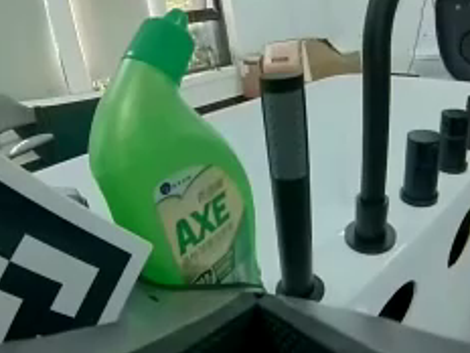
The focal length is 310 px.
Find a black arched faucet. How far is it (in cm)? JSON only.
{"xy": [377, 102], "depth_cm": 24.0}
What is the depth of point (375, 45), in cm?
22.7
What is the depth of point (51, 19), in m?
2.31
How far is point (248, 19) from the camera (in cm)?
334.2
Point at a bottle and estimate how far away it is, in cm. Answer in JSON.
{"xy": [169, 173], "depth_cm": 13.7}
